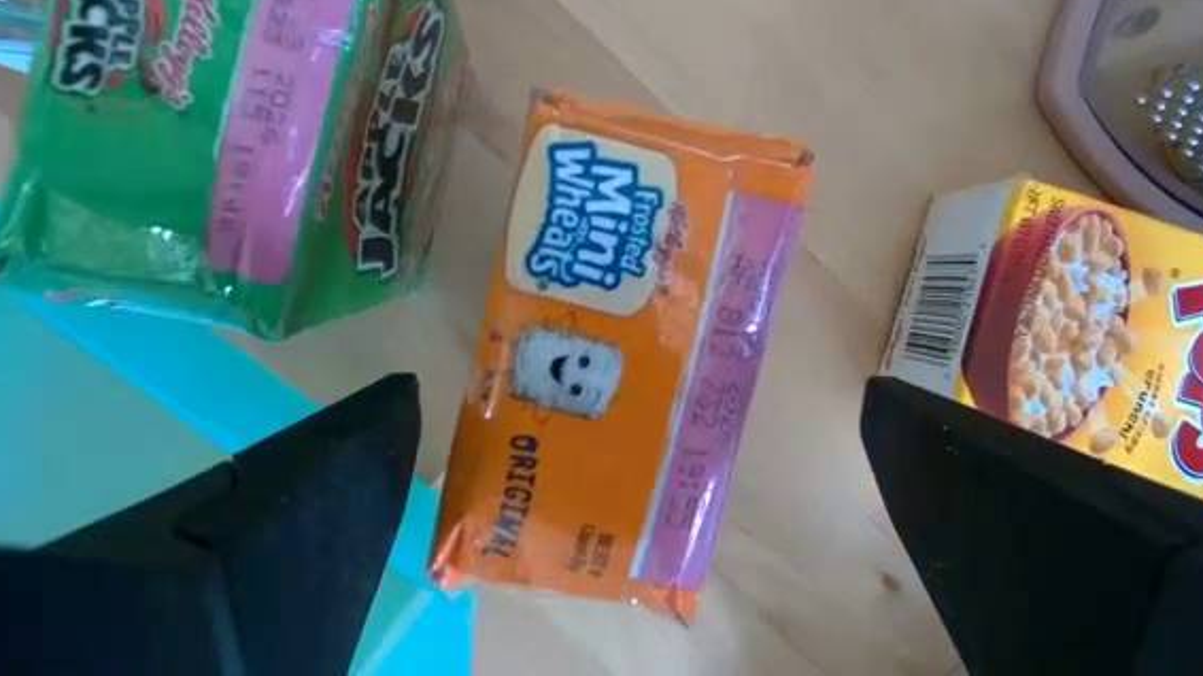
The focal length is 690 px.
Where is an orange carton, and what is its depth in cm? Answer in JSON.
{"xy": [608, 411], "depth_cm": 9.1}
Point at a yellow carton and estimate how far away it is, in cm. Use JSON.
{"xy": [1097, 345], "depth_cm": 17.8}
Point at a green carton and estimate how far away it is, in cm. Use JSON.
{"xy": [228, 113], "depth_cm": 8.6}
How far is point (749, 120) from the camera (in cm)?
21.5
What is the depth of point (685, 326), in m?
0.09
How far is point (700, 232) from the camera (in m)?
0.09
